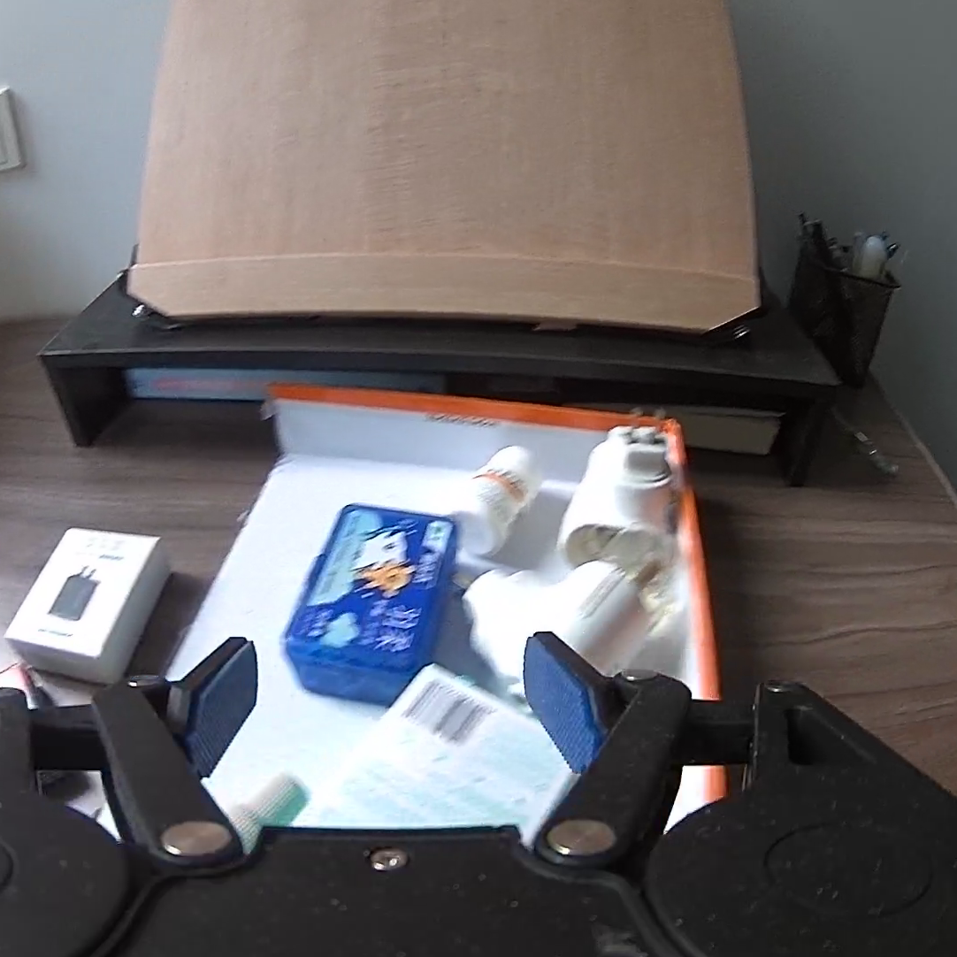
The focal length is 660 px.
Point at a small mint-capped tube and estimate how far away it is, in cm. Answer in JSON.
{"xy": [274, 801], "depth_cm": 21.2}
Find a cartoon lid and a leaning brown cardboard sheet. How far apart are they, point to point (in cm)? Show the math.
Cartoon lid: pixel (372, 603), depth ≈ 26.9 cm
Leaning brown cardboard sheet: pixel (437, 152), depth ≈ 35.4 cm
Gap across the image ≈ 24.8 cm
Depth gap = 35.4 − 26.9 = 8.5 cm
Total distance = √(gap across the image² + depth gap²) = √(24.8² + 8.5²) = 26.2 cm
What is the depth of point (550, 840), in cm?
5.6
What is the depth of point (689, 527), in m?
0.269
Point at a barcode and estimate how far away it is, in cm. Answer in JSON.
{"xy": [447, 708], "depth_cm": 23.0}
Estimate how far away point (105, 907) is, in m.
0.044
